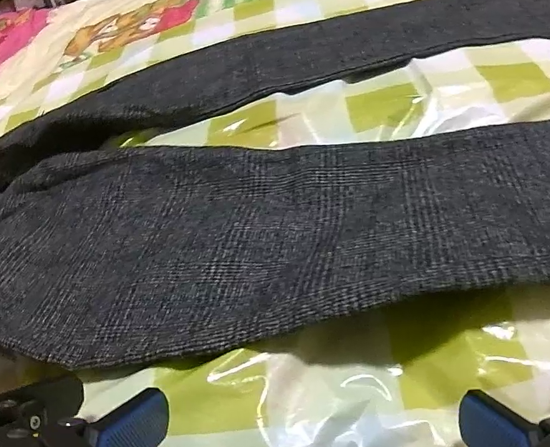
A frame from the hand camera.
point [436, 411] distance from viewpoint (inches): 6.1
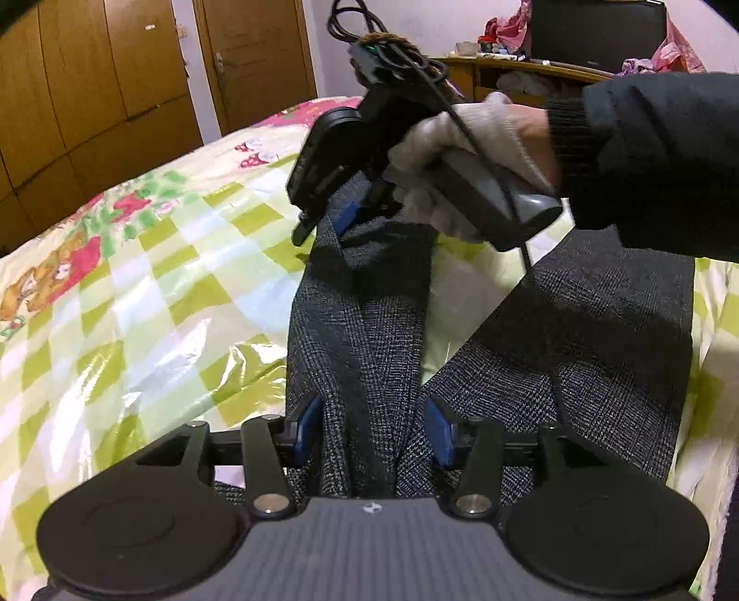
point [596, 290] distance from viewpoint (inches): 8.6
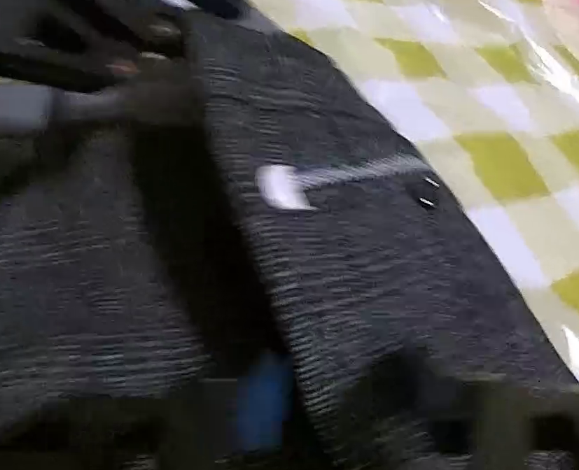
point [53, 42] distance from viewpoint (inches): 4.9
